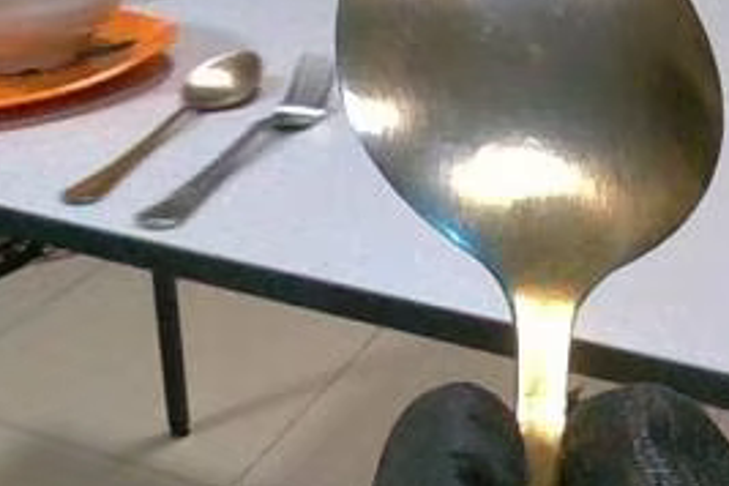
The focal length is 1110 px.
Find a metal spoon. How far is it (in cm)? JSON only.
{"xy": [528, 102], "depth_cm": 11.8}
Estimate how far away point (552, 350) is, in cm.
11.7
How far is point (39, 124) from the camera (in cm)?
54.1
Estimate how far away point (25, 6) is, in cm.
56.4
